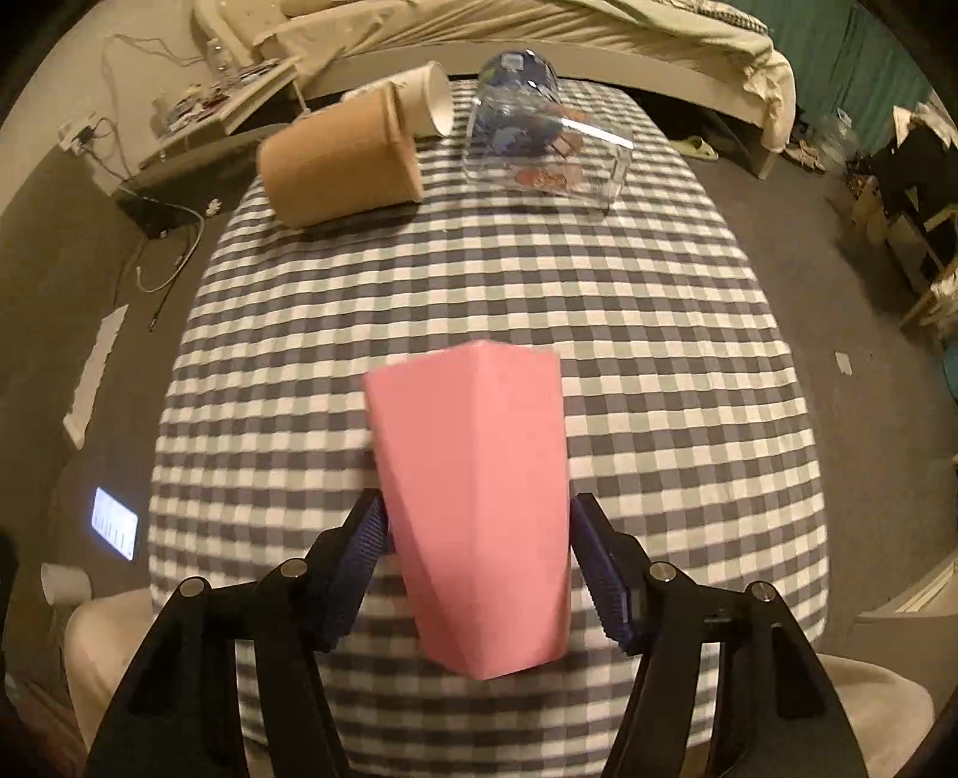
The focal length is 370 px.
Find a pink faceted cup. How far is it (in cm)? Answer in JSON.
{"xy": [479, 497], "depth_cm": 8.8}
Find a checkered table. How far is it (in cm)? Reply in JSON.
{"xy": [599, 300], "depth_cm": 18.3}
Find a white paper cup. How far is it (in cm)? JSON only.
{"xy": [429, 96], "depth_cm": 20.4}
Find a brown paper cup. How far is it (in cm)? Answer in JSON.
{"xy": [342, 162], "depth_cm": 16.0}
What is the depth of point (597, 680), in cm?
11.7
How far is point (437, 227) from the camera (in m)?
0.208
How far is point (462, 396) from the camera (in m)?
0.093
